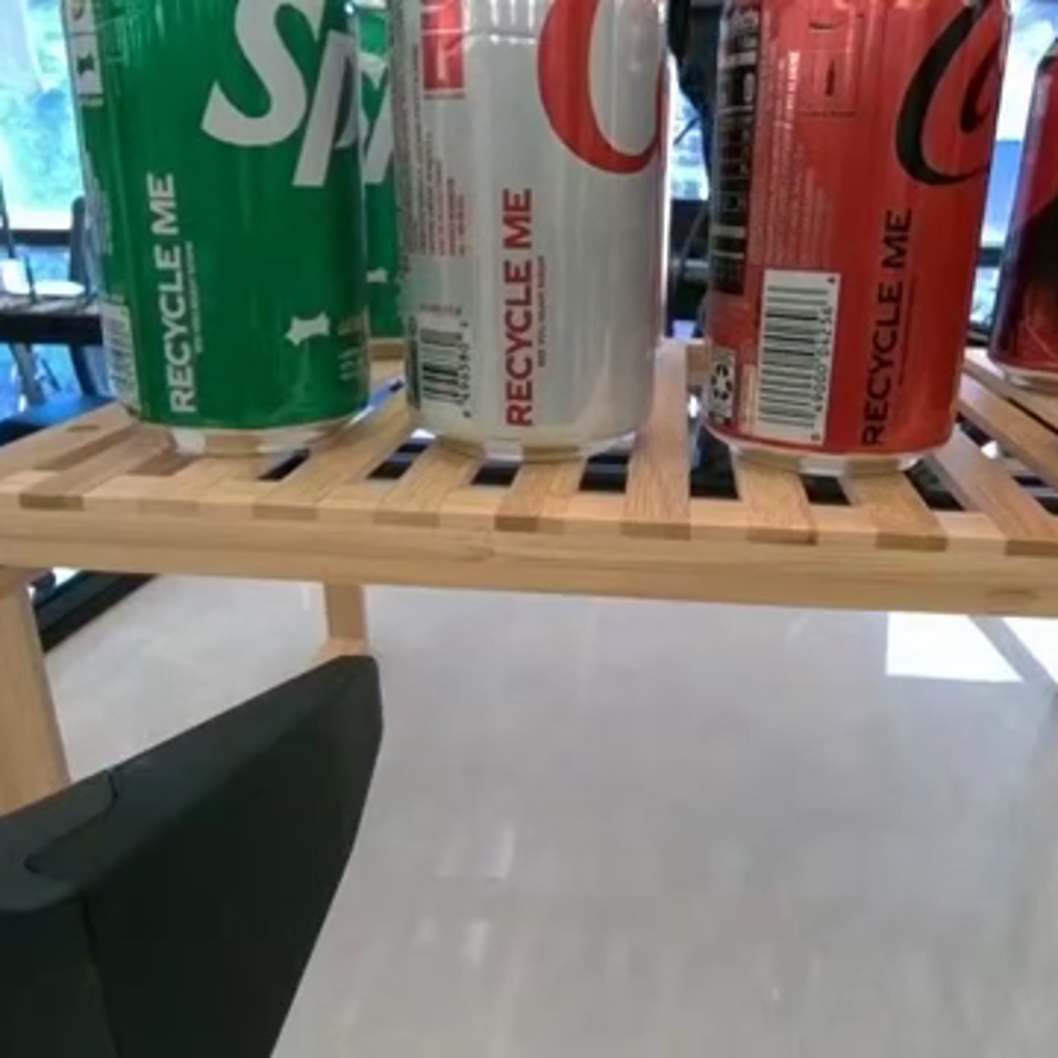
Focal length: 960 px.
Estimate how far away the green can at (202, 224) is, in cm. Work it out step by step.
Real size ≈ 6.1 cm
Edge pixels: (95, 228), (363, 220)
Size in pixels = √((363 − 95)² + (228 − 220)²) = 268 px
Distance from the camera = focal length × real size / size in pixels = 960 × 6.1 / 268 = 21.9 cm
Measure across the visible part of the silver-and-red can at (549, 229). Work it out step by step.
Real size ≈ 6.3 cm
Edge pixels: (401, 229), (662, 229)
Size in pixels = 662 − 401 = 261 px
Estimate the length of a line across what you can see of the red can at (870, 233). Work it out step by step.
Real size ≈ 6.2 cm
Edge pixels: (711, 222), (978, 241)
Size in pixels = √((978 − 711)² + (241 − 222)²) = 268 px
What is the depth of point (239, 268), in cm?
22.0
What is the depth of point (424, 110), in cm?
21.1
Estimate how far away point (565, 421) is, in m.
0.235
